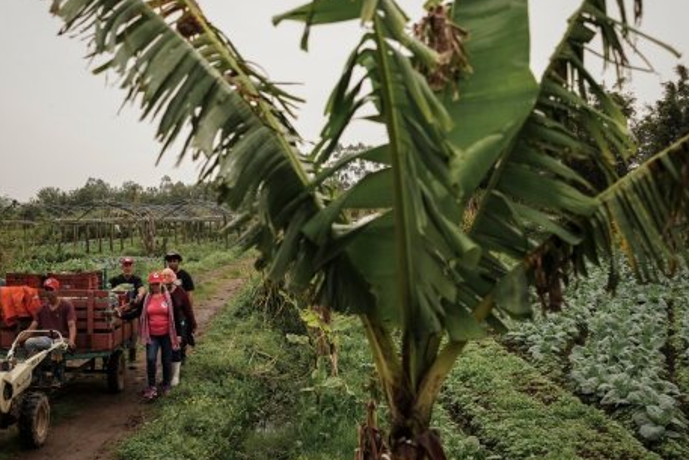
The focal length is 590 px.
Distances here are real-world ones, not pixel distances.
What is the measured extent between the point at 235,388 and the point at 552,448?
15.8ft

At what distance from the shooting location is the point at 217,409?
28.0 ft

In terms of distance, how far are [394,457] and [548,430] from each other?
5.25 metres

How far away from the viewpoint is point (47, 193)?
226ft

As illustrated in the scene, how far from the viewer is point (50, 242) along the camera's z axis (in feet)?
91.1

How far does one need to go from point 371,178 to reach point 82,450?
648 centimetres

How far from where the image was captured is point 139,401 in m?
9.29

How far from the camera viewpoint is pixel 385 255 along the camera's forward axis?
318cm

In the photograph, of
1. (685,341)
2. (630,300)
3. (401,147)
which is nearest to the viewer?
(401,147)

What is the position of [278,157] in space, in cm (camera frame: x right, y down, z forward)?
(-34, -38, 306)

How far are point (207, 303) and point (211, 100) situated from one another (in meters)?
14.4

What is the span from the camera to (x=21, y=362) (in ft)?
25.1

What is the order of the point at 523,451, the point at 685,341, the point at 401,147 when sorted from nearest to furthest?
the point at 401,147 → the point at 523,451 → the point at 685,341

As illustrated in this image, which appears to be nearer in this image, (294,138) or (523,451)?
(294,138)

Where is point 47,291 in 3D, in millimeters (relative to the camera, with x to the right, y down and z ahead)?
(-4278, 883, 8541)

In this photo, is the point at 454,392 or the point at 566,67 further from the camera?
the point at 454,392

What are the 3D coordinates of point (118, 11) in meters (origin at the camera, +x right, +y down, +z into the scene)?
(-1.20, -1.16, 3.07)

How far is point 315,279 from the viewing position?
352 centimetres

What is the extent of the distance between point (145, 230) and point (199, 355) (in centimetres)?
1735

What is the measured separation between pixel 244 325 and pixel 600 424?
7907 millimetres

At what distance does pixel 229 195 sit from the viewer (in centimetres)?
307

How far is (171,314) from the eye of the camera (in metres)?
9.27

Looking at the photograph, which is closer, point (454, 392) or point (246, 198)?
point (246, 198)
